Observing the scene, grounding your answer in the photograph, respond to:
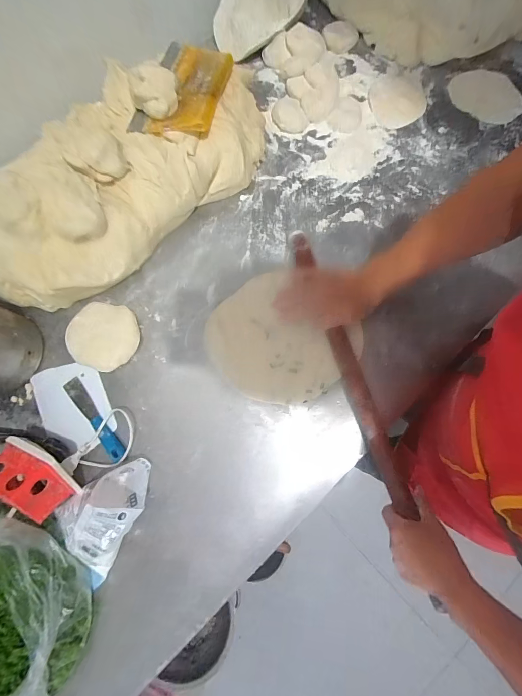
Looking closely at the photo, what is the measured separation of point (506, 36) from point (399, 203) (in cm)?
39.5

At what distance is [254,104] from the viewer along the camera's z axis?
545mm

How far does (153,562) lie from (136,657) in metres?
0.106

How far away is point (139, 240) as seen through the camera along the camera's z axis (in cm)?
50.0

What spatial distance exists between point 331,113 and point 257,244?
0.965 feet

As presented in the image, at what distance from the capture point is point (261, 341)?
504mm

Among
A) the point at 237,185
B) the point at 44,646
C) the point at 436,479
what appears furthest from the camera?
the point at 237,185

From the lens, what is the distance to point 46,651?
0.384m

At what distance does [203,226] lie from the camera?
55.7 cm

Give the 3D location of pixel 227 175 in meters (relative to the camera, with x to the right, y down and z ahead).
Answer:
(-0.052, -0.289, 0.533)

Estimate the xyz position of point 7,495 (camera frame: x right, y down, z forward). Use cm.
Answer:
(-28.9, 17.0, 39.2)

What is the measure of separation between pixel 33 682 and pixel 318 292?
1.911 feet

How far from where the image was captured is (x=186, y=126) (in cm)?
47.5

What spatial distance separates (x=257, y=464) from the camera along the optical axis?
468 millimetres

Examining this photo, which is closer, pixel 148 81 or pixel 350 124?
pixel 148 81

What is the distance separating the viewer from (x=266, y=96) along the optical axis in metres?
0.604

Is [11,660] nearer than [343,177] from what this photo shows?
Yes

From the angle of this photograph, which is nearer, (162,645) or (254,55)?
(162,645)

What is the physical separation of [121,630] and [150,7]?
98.3 cm

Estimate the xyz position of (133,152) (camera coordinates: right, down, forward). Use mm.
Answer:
(-184, -289, 479)

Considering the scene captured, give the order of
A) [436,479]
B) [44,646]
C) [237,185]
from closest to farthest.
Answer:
[44,646], [436,479], [237,185]

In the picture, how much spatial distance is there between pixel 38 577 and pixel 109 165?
527mm

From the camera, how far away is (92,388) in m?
0.509
